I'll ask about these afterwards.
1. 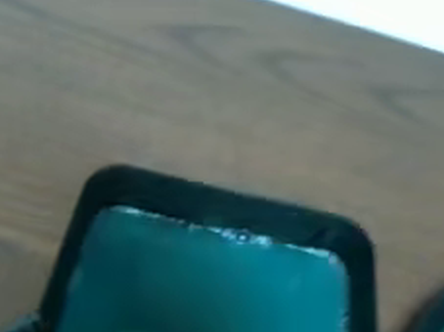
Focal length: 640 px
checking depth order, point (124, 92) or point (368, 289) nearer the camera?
Point (368, 289)
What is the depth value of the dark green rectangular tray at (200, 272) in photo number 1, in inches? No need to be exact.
16 inches
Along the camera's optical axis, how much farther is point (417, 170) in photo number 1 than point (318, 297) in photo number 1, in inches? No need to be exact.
4 inches
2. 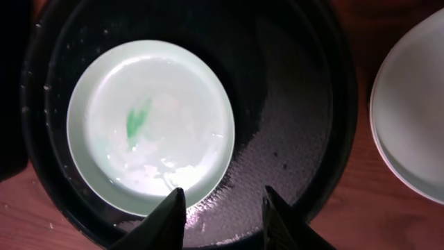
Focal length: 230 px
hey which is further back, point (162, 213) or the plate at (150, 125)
The plate at (150, 125)
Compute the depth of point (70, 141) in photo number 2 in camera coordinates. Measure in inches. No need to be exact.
10 inches
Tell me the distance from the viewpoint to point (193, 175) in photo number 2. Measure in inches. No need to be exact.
10 inches
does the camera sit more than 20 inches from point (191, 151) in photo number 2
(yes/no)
No
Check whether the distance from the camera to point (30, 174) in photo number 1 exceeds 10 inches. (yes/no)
Yes
